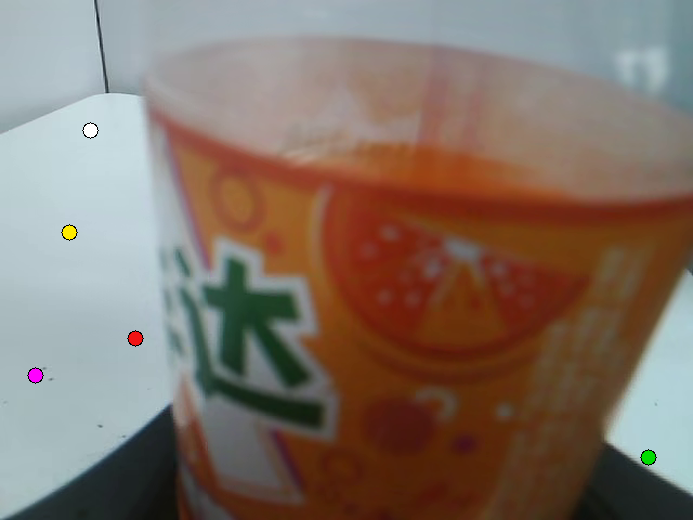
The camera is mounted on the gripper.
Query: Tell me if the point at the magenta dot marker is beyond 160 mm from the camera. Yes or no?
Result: yes
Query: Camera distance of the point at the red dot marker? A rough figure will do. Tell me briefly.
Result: Estimated at 251 mm.
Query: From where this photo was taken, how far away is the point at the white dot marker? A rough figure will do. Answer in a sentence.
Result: It's roughly 517 mm from the lens.
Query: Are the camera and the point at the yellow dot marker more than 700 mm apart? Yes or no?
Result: no
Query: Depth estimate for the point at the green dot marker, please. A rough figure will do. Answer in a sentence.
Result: It's about 209 mm away.
